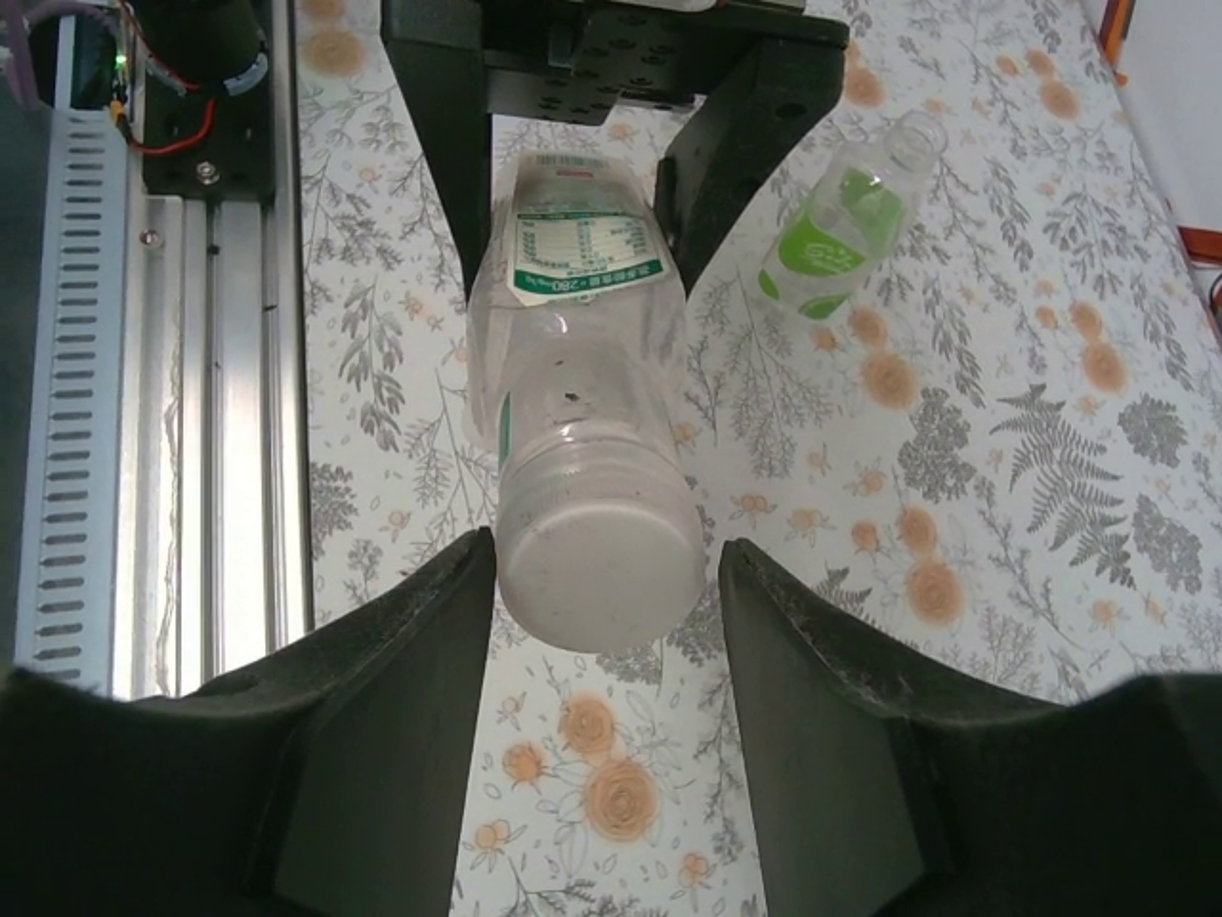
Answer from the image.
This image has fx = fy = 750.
Prompt: I need the width of the white cap at pixel (600,545).
Response: 1.5 inches

Prompt: Figure out whether the white cap at pixel (600,545) or the green-tinted plastic bottle at pixel (854,214) is nearer the camera.
Response: The white cap

